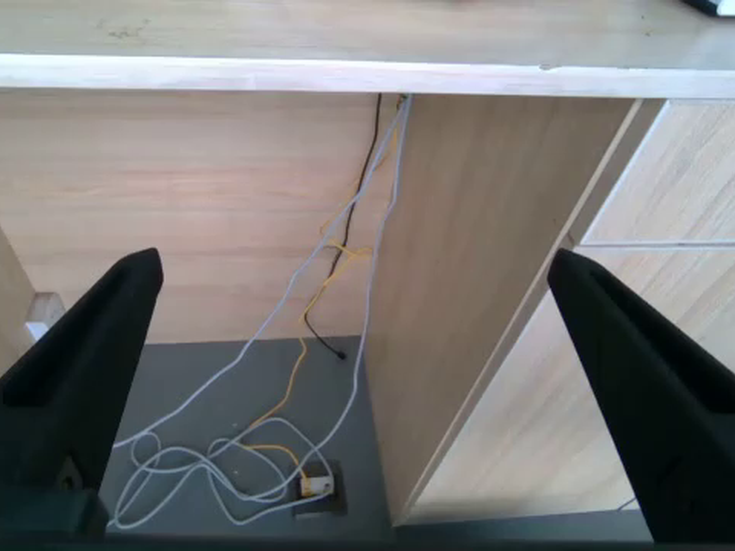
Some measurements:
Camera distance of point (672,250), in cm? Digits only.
44.5
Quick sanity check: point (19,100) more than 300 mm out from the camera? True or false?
true
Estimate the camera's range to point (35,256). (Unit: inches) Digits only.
38.2
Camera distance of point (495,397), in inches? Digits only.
24.3
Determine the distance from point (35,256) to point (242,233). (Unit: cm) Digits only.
42.7
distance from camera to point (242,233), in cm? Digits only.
101.4
